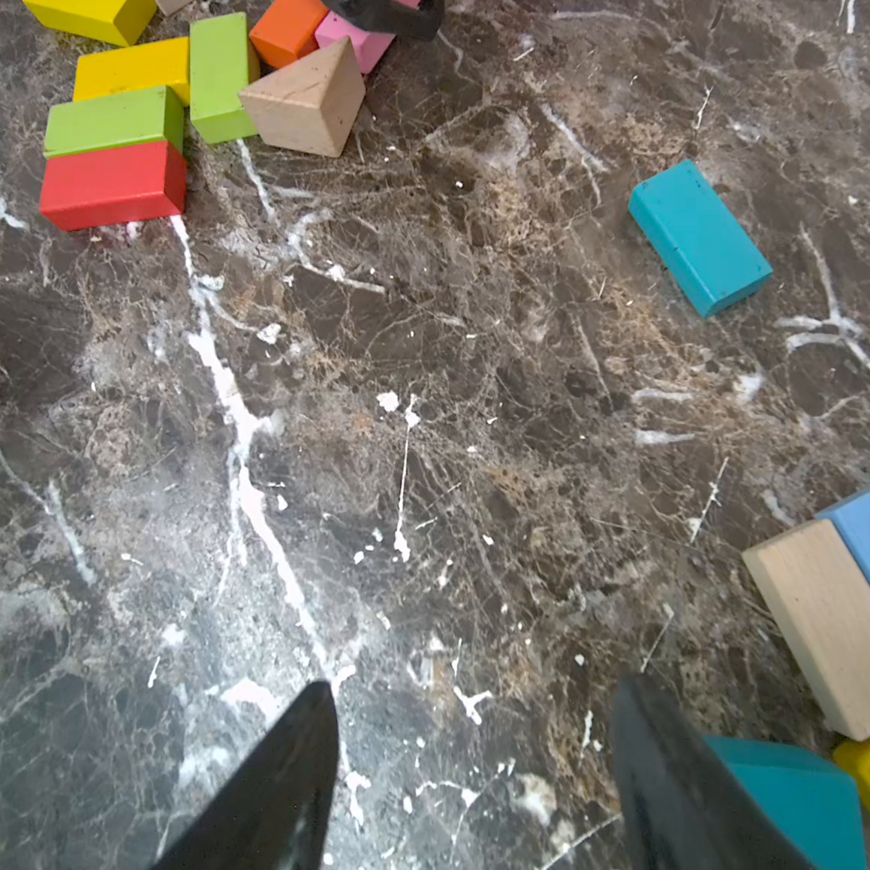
how far sideways is the teal block near (708, 252) from the tool tip
(Unit: cm) Around 9.3 centimetres right.
how far sideways is the green brick near (137, 117) from the tool tip
(Unit: cm) Around 16.7 centimetres left.
How much approach distance remains between the fingertips and the green brick near (137, 117), in cm? Close to 21.4 centimetres.
Question for the scene: gripper goes 7 centimetres ahead in its facing direction — is the teal block near (708, 252) still beyond it? Yes.
